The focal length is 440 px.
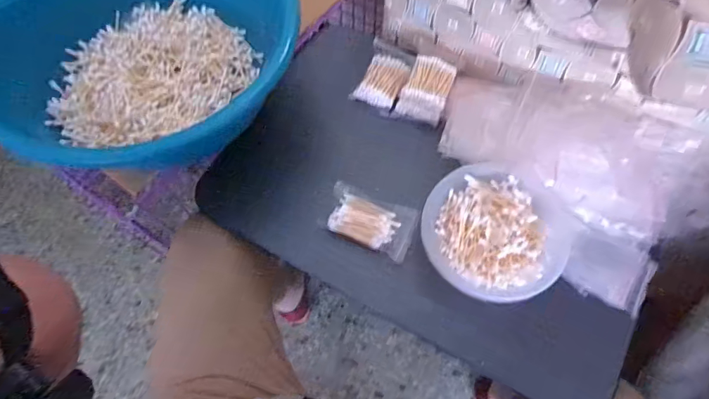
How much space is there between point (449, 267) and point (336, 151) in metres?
0.42

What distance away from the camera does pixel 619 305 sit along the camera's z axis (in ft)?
1.74

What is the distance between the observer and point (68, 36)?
0.63 meters

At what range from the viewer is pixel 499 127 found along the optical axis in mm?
604

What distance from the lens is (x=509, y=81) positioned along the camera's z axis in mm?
652

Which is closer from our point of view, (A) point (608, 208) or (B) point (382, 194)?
(A) point (608, 208)

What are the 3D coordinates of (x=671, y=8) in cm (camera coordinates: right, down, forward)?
(23.7, -14.3, 33.0)

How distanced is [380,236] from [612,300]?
29.0 centimetres

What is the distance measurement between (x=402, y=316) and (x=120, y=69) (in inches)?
28.44

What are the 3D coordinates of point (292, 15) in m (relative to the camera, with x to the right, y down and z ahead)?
(-0.077, -0.231, 0.552)

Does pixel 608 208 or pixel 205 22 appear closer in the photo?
pixel 608 208

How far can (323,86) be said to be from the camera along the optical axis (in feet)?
2.66

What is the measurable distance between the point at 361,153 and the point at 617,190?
47.1 cm

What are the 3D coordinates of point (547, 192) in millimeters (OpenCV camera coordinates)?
(246, -9, 563)

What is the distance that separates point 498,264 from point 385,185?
0.44 meters

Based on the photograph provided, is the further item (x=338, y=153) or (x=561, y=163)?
(x=338, y=153)

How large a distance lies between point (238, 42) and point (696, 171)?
0.67m

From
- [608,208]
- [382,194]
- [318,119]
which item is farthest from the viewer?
[382,194]

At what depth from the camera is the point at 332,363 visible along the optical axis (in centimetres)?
98.0

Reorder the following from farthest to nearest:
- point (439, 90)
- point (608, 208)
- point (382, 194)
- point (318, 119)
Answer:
point (382, 194) > point (318, 119) > point (439, 90) > point (608, 208)

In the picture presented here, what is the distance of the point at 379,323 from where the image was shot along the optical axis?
39.19 inches

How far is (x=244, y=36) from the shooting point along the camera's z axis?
2.278 feet

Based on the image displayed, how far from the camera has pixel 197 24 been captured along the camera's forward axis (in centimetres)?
67.8
